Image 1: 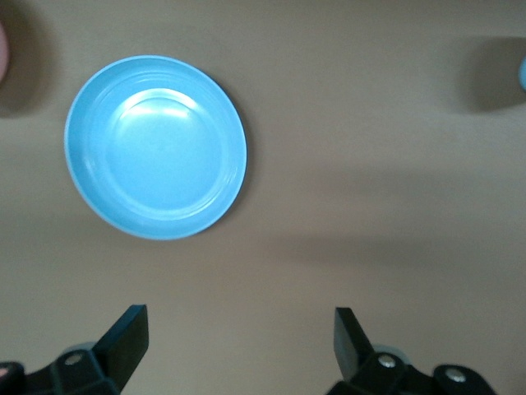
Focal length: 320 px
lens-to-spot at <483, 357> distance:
0.425 meters.
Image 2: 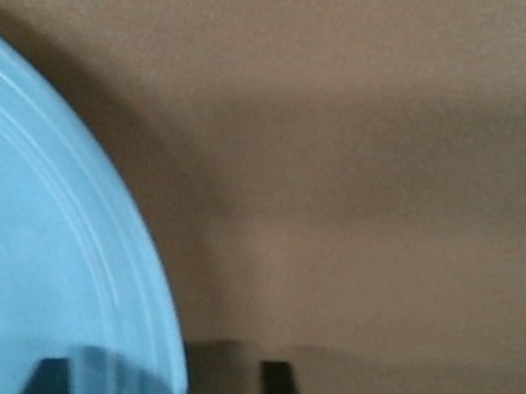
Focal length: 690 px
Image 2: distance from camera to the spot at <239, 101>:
0.158 meters.
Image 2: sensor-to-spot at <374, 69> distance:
0.157 meters.
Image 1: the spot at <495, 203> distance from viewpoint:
0.376 meters.
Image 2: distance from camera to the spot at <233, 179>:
0.161 meters.
